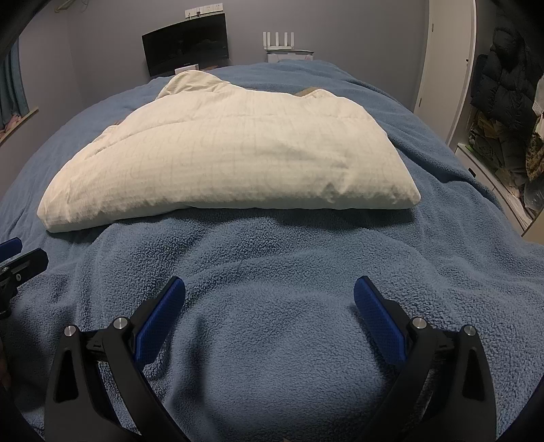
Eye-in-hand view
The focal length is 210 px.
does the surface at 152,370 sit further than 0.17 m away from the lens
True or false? false
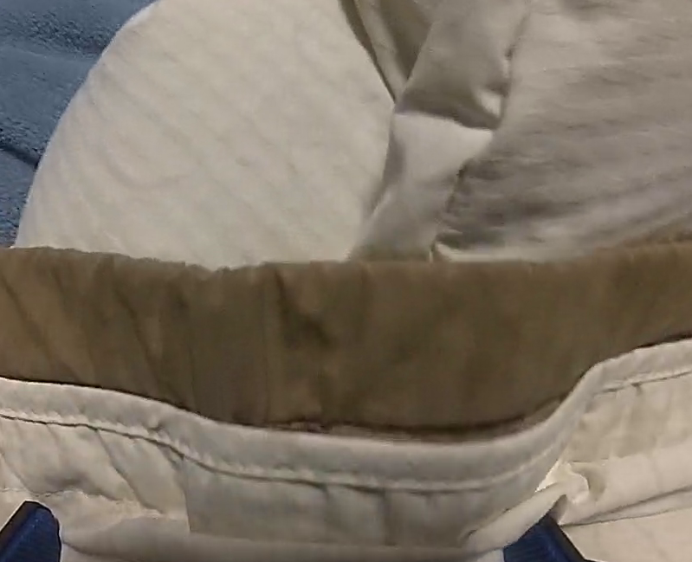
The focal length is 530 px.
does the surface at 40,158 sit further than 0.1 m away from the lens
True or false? true
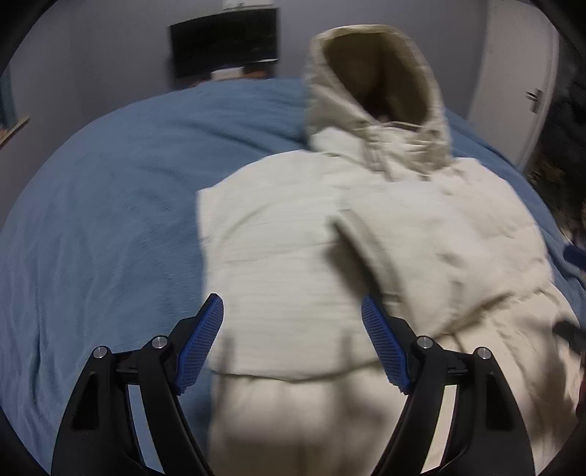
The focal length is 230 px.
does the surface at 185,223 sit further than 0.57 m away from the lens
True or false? false
